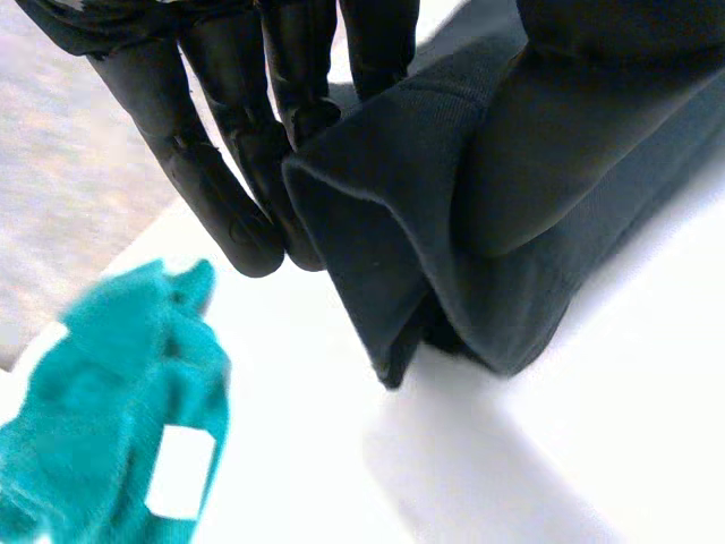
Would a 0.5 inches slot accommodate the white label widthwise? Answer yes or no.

no

